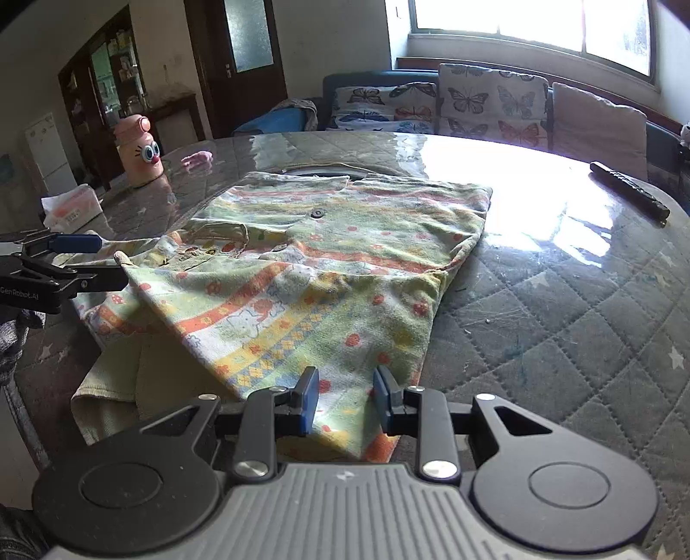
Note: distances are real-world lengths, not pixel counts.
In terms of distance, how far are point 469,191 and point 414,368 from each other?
0.25 metres

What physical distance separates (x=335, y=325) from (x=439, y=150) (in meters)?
0.40

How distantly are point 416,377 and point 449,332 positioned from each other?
0.182 feet

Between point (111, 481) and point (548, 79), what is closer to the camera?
point (111, 481)

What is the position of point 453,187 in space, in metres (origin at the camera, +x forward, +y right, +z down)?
(0.339, 0.126, -0.129)

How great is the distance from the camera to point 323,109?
1710 millimetres

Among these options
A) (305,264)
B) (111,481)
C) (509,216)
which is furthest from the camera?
(509,216)

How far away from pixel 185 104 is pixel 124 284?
9.582 feet

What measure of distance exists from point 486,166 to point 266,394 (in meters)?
0.44

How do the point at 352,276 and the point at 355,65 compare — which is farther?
the point at 355,65

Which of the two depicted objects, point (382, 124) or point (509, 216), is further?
point (382, 124)

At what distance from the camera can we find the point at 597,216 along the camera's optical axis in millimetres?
292

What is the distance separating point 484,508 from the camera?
0.04 m

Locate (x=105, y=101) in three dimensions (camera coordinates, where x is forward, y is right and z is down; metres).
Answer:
(2.816, -3.276, -2.706)

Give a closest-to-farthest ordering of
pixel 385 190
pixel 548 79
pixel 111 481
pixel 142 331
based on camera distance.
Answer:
pixel 111 481
pixel 142 331
pixel 385 190
pixel 548 79

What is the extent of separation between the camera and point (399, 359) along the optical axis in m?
0.16

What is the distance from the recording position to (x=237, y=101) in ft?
7.61

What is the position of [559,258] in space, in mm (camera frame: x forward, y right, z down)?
(242, 195, -37)

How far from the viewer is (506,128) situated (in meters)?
1.33

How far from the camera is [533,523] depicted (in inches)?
1.42

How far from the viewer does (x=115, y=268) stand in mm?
194

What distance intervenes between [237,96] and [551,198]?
9.275ft

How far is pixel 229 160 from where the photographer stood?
1.793 feet
